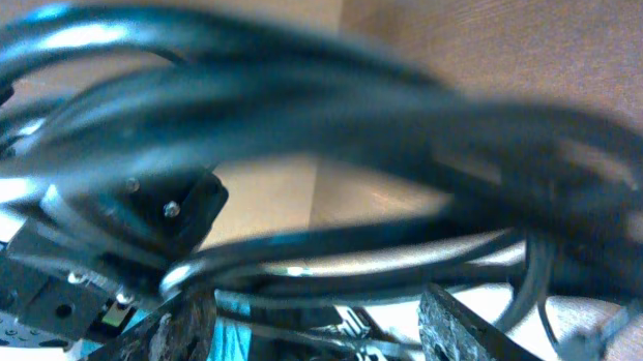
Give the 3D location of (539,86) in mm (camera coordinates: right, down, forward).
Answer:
(223, -96, 341)

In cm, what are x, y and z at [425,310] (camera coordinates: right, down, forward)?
(2.8, 3.5, 9.1)

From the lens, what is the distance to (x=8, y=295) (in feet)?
0.45

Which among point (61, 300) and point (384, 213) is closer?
point (61, 300)

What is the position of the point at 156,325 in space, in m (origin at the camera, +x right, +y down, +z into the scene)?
(-0.033, 0.029, 0.066)

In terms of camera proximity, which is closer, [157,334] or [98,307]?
[157,334]

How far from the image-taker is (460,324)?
7.0cm

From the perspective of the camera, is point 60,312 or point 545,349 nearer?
point 60,312

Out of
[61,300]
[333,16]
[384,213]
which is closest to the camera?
[61,300]

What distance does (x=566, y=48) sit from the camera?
1.044 ft

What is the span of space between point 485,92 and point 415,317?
12.70 inches

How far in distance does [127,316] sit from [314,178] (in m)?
0.82

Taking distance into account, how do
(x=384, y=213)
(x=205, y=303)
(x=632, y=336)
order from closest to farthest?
1. (x=205, y=303)
2. (x=632, y=336)
3. (x=384, y=213)

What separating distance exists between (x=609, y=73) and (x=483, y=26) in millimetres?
178

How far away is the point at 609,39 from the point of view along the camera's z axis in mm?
285

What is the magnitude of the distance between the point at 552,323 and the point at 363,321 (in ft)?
1.10

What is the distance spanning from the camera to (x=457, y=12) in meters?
0.47

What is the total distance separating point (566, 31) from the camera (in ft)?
1.05

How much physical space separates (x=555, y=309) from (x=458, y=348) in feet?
1.00

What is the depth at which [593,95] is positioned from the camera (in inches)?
11.51

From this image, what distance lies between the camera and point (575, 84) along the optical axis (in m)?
0.31

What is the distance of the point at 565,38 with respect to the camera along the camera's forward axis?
320 mm

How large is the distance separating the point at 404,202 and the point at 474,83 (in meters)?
0.21
